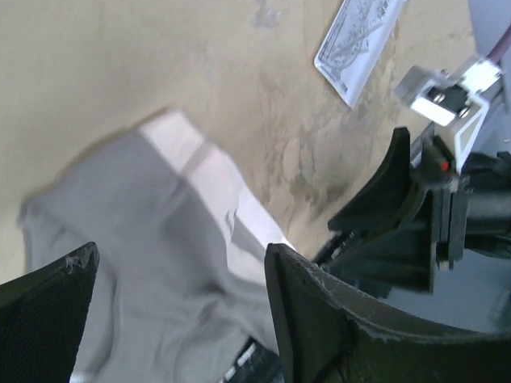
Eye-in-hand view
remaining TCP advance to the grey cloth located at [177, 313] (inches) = 1.9
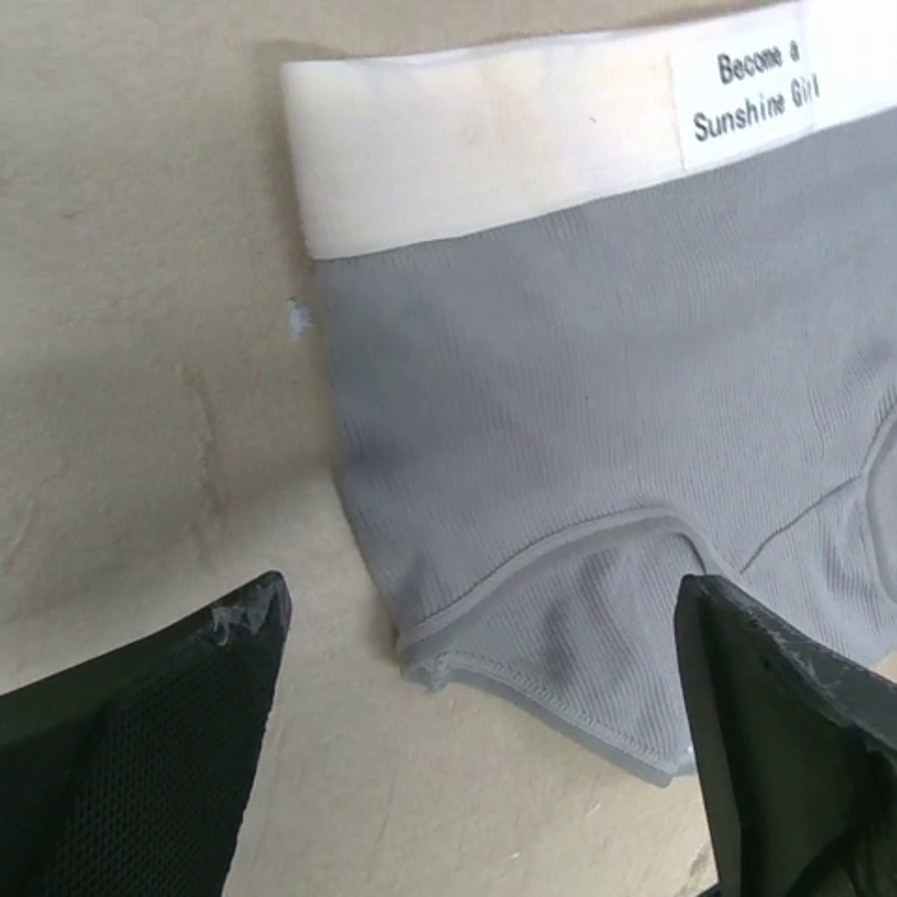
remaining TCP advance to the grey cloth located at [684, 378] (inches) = 3.6
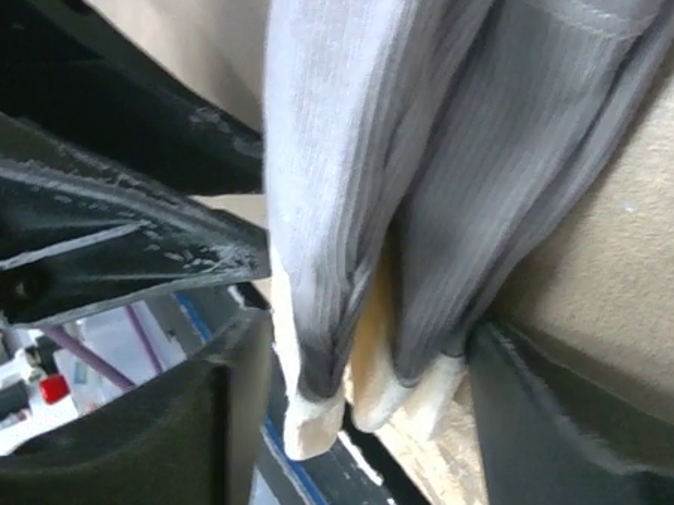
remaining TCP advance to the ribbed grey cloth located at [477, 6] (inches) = 0.3
